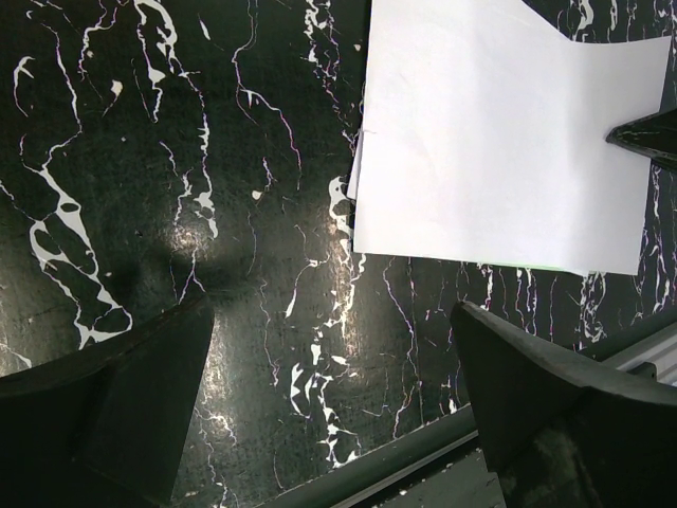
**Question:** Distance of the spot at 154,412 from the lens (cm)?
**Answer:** ~10 cm

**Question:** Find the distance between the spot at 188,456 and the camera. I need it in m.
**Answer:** ~0.24 m

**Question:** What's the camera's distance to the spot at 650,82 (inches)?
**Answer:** ~19 in

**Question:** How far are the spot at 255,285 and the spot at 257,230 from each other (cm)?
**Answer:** ~3 cm

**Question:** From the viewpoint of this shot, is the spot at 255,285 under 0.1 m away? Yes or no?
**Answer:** No

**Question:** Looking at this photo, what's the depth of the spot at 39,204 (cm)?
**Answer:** ~20 cm

